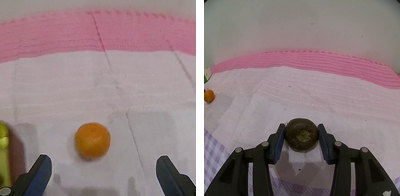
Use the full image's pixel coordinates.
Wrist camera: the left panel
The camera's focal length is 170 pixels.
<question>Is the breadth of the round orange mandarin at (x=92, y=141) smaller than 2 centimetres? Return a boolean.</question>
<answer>False</answer>
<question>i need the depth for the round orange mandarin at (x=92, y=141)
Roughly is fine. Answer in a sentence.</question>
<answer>It's about 17 centimetres away.</answer>
